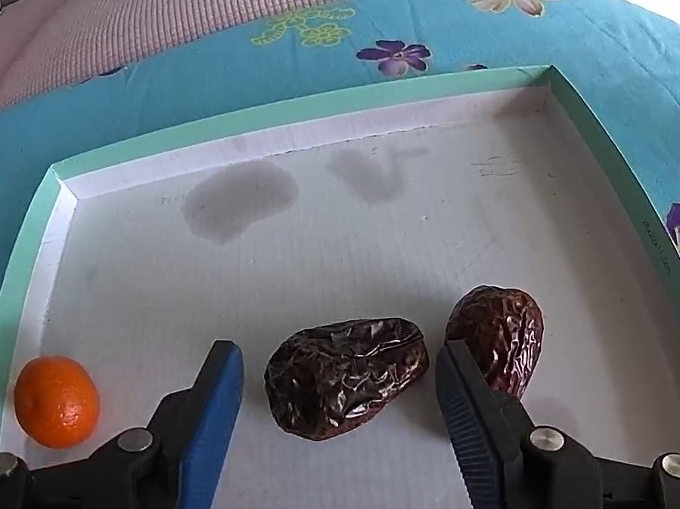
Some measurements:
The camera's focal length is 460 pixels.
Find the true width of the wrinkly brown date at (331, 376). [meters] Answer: 0.034 m
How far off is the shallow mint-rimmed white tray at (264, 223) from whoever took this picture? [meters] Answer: 0.221 m
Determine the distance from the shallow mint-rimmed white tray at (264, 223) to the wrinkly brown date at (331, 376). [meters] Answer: 0.103 m
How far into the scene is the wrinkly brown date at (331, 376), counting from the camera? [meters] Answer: 0.136 m
